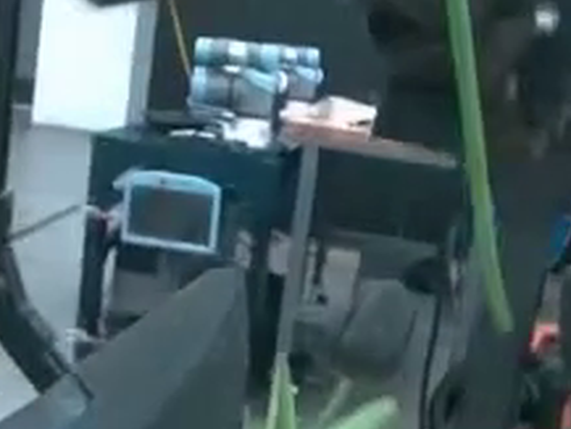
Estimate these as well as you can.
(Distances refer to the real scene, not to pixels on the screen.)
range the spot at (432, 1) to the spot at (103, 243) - 2.6 metres
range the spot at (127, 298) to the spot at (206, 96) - 0.7 metres
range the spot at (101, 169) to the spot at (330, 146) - 0.7 metres
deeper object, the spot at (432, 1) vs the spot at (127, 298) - The spot at (127, 298)
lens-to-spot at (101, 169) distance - 2.7 metres
